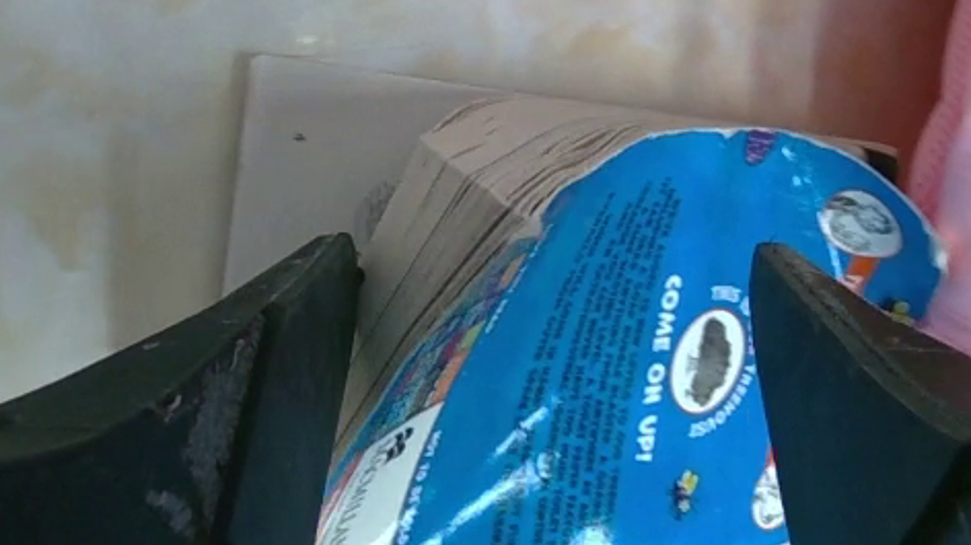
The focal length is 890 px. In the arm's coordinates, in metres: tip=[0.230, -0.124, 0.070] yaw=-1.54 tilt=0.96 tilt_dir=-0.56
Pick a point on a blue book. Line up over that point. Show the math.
Blue book: at (630, 358)
Going straight down, the gripper lands at: (508, 252)
Gap right in the image: about 0.056 m
Gap up in the image: about -0.040 m
Image right, in the arm's axes = (cos(yaw), sin(yaw)) = (cos(-1.54), sin(-1.54)) = (0.031, -1.000)
Image up, in the arm's axes = (-sin(yaw), cos(yaw)) = (1.000, 0.031)
Move = gap right * image right + gap up * image up = 0.056 * (0.031, -1.000) + (-0.040) * (1.000, 0.031) = (-0.038, -0.057) m
Target = tip + move = (0.230, -0.124) + (-0.038, -0.057) = (0.192, -0.181) m
Distance to move = sqrt((-0.038)^2 + (-0.057)^2) = 0.069 m
Lined up to begin with (within 0.02 m)? 0.069 >= 0.02, so no
